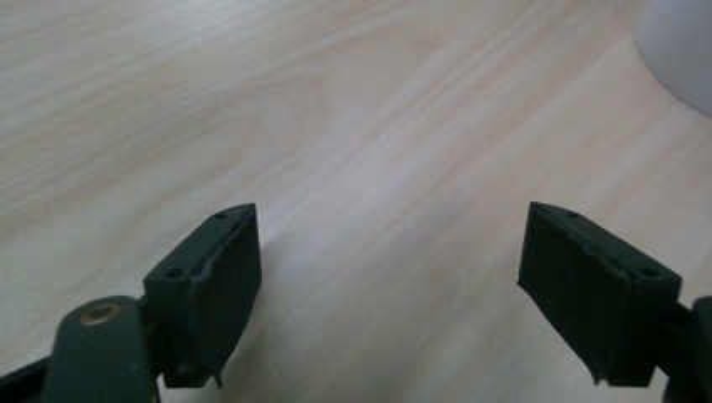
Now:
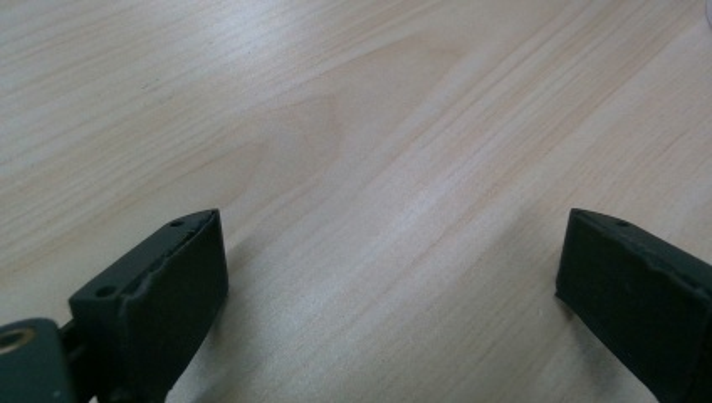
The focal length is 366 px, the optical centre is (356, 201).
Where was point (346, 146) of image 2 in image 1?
[331, 125]
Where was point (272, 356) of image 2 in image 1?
[269, 301]
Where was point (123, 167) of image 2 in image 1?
[122, 130]
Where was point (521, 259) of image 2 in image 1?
[471, 228]
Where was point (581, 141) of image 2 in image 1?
[526, 133]
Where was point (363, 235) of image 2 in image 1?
[345, 204]
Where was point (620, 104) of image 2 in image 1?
[559, 104]
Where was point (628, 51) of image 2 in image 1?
[571, 57]
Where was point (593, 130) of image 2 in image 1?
[536, 124]
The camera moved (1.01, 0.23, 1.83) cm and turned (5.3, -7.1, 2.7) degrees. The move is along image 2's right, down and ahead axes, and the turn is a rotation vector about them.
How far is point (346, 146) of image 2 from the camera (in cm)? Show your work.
Same point in image 1: (331, 125)
Lens distortion: small
Without the rotation = (331, 125) rotated by (-5.3, 7.1, -2.7) degrees = (374, 160)
Disparity in x = 374 - 346 = 28 px
Pixels from centre = 374 - 356 = 18 px
Depth = (focal length · move right - pixels from centre · move ahead) / disparity = (366 · 1.01 - 18 · 1.83) / 28 = (369.66 - 32.94) / 28 = 336.72 / 28 = 12.0 cm
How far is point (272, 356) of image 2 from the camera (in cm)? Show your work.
Same point in image 1: (269, 301)
Lens distortion: small
Without the rotation = (269, 301) rotated by (-5.3, 7.1, -2.7) degrees = (320, 339)
Disparity in x = 320 - 272 = 48 px
Pixels from centre = 320 - 356 = -36 px
Depth = (focal length · move right - pixels from centre · move ahead) / disparity = (366 · 1.01 - (-36) · 1.83) / 48 = (369.66 - (-65.88)) / 48 = 435.54 / 48 = 9.1 cm
